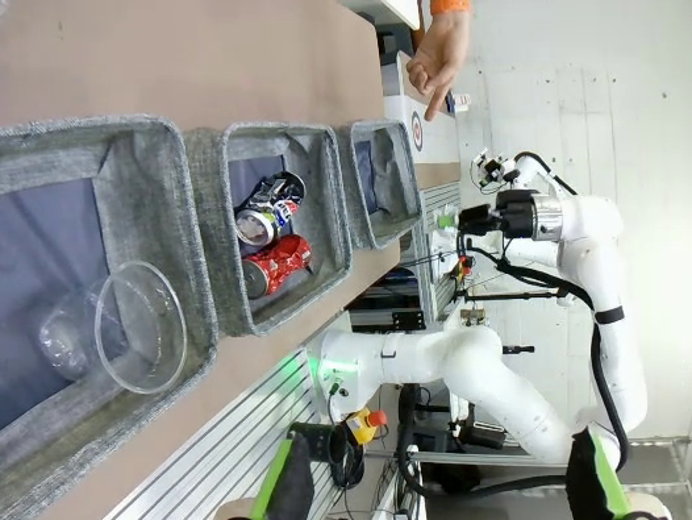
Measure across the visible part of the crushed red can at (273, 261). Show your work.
True size ≈ 4.7 cm
Edge pixels: (266, 248), (284, 280)
Size in pixels = √((284 − 266)² + (280 − 248)²) = 37 px
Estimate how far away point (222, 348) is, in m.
0.531
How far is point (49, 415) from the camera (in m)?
0.293
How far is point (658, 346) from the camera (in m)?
3.750
